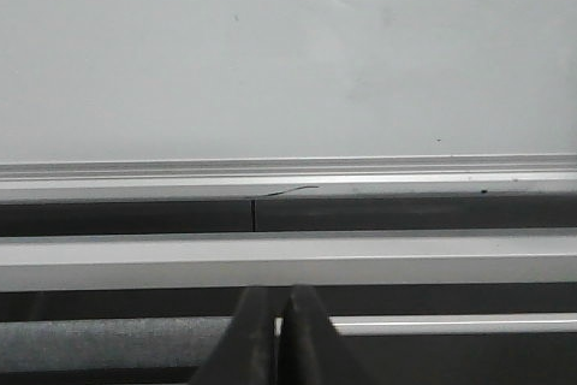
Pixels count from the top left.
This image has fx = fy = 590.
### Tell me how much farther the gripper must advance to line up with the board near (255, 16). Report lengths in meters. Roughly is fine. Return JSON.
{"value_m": 0.12}

